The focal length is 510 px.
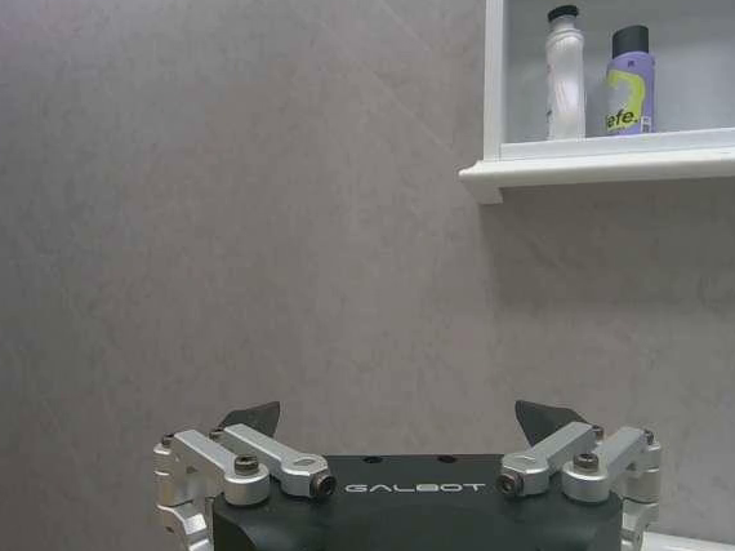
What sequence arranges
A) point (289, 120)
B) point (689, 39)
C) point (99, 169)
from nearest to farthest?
point (689, 39)
point (289, 120)
point (99, 169)

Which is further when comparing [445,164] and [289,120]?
[289,120]

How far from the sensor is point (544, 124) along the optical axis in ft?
1.93

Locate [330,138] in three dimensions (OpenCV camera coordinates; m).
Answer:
(-0.049, -0.184, 0.688)

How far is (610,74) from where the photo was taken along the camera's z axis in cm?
51.8

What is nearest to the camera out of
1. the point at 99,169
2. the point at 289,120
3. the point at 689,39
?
the point at 689,39

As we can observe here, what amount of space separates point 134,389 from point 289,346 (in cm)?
28.5

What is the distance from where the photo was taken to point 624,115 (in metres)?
0.50

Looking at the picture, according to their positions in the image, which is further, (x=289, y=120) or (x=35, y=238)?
(x=35, y=238)

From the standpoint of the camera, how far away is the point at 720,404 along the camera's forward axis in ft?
1.69

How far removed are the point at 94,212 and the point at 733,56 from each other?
889 millimetres

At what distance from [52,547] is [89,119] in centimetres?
72.5

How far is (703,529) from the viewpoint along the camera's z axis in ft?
1.68

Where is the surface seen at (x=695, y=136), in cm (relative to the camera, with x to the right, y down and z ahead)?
(29.6, -12.6, 45.4)

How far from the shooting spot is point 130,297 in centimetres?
79.6

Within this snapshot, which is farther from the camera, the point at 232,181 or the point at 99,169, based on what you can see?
the point at 99,169

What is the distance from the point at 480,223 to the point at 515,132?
0.11 m

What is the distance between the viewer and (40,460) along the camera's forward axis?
33.63 inches

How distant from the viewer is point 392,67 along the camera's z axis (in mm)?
663

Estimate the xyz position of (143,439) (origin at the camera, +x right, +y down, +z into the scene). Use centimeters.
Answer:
(-34.9, 25.6, 77.7)

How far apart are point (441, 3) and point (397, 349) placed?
439 mm

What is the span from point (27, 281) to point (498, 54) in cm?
84.4

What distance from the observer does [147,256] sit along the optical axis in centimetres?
78.7
